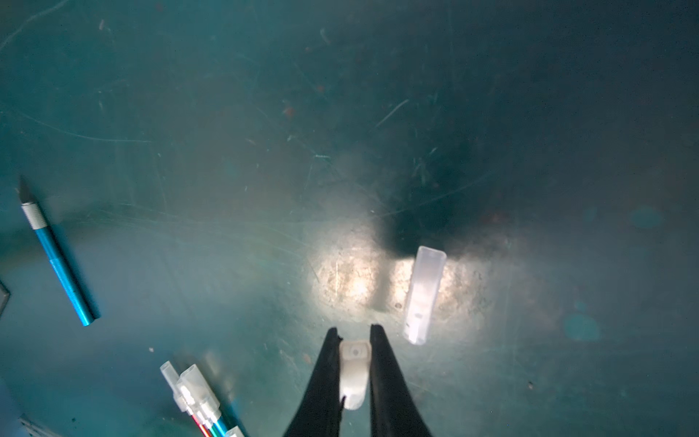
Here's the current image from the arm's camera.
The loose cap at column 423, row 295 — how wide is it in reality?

~1.3 cm

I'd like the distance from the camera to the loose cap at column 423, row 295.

~10.9 cm

